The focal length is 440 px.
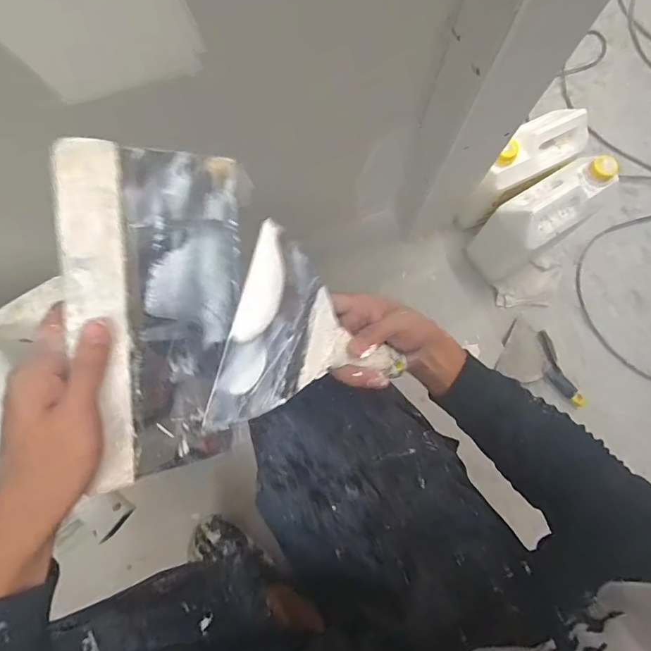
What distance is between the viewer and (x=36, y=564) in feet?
0.96

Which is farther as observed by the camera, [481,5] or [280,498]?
[280,498]

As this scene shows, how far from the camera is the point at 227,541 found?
775 millimetres

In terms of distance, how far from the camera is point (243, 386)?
1.061 feet

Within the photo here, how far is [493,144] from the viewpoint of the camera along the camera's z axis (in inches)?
22.09

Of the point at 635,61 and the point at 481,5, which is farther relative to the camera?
the point at 635,61

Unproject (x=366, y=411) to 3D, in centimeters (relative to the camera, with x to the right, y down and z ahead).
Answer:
(4.8, 9.8, 51.9)

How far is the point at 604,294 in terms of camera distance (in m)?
0.88

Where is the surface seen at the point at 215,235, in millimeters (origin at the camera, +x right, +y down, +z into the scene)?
(-87, -73, 345)

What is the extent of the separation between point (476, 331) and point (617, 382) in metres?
0.30

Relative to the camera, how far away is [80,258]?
29.1 centimetres

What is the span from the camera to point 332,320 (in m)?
0.37

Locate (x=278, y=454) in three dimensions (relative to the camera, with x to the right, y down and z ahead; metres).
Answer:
(-0.053, 0.147, 0.523)

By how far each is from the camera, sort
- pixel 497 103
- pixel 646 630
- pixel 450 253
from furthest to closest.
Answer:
pixel 450 253
pixel 497 103
pixel 646 630

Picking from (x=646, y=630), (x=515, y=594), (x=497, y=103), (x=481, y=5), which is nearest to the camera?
(x=646, y=630)

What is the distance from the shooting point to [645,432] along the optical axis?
851mm

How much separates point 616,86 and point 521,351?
2.277ft

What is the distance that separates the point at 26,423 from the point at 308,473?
0.29 meters

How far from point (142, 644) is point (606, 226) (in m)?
1.00

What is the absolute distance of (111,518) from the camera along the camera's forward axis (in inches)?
20.41

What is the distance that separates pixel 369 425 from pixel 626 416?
649 mm

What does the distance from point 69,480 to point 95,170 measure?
197mm

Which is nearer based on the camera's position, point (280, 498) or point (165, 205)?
point (165, 205)
